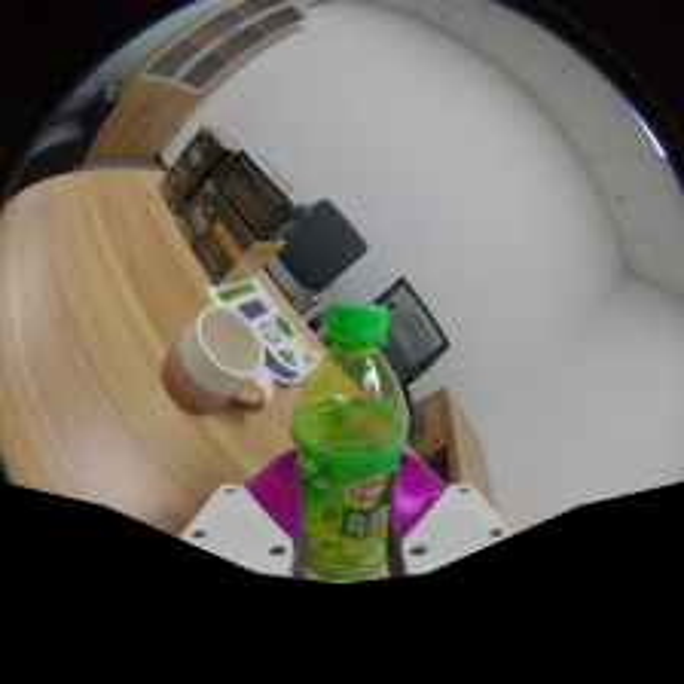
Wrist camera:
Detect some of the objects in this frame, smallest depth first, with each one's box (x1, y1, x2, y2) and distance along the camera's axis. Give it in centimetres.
- ceramic mug: [162, 305, 275, 415], 26.1 cm
- dark cardboard box: [159, 125, 241, 217], 29.3 cm
- dark cardboard box: [214, 150, 308, 238], 30.1 cm
- dark cardboard box: [177, 180, 284, 287], 33.3 cm
- sticker sheet: [208, 278, 324, 382], 40.9 cm
- wooden drawer cabinet: [409, 388, 495, 504], 98.1 cm
- black office chair: [308, 278, 449, 440], 112.2 cm
- black office chair: [266, 198, 369, 315], 125.0 cm

